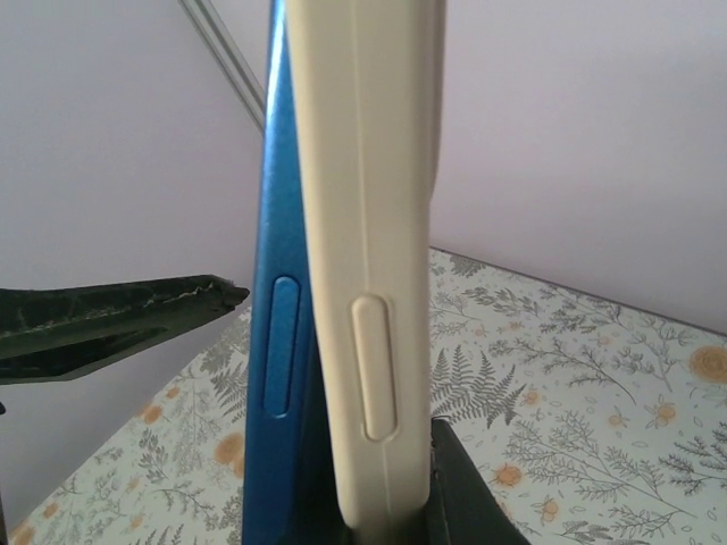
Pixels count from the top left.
Prompt: Find the distance between the spot at (x=623, y=105) and the camera.
Response: Around 35.4 centimetres.

Prompt: What distance is there between the spot at (x=414, y=74) and the spot at (x=660, y=190)?
Response: About 41.9 centimetres apart.

Prompt: Please identify which of the spot at (x=660, y=190) and the spot at (x=504, y=282) is nearest the camera.
Response: Going with the spot at (x=660, y=190).

Prompt: Which one is farther, camera-wise: the spot at (x=571, y=430) or the spot at (x=178, y=352)?
Response: The spot at (x=178, y=352) is the more distant one.

Prompt: Taking depth into account, what's the distance between the spot at (x=623, y=105) and the spot at (x=178, y=352)?
Response: About 72.1 centimetres, straight-line.

Prompt: Compute the depth of the spot at (x=414, y=74) in camera coordinates.
Response: I'd estimate 3.9 centimetres.

